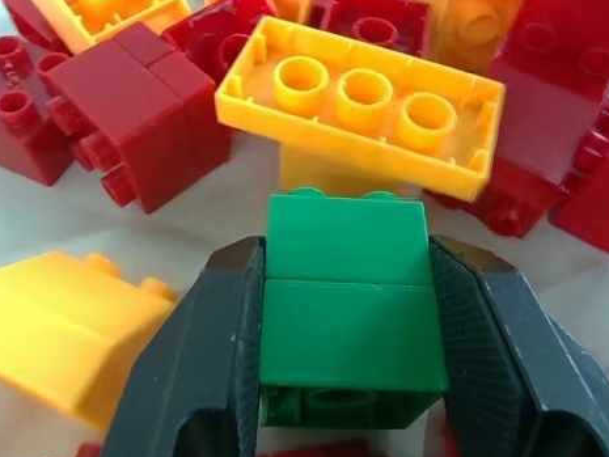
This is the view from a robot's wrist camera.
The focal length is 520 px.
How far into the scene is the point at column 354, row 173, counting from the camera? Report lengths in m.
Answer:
Approximately 0.116 meters.
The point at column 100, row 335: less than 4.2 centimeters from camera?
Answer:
No
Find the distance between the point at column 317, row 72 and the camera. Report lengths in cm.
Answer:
Roughly 11.0 centimeters from the viewpoint.
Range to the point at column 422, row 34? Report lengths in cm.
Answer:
I'd say 13.6 centimeters.
